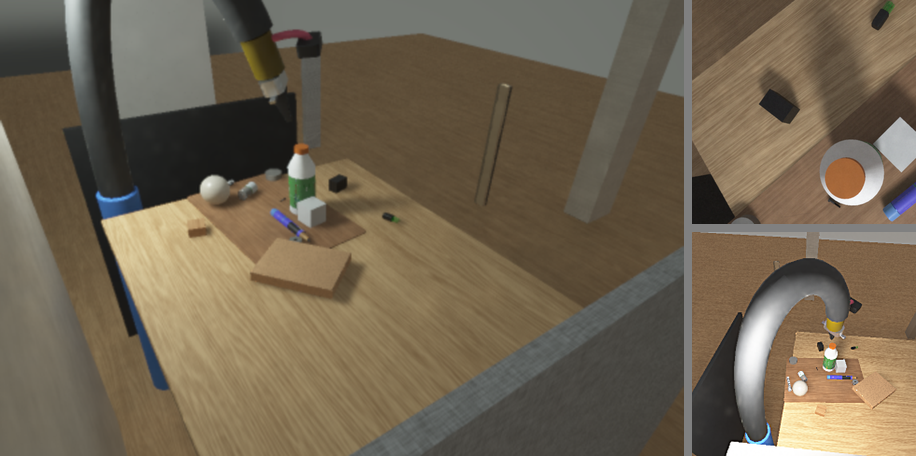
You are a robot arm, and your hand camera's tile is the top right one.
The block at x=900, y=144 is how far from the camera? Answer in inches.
11.3

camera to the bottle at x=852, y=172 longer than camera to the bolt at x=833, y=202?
Nope

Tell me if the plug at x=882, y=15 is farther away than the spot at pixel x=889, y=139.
Yep

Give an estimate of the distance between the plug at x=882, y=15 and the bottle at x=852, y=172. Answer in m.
0.242

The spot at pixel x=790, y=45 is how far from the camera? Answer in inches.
15.4

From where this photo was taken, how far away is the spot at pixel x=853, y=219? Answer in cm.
33.3

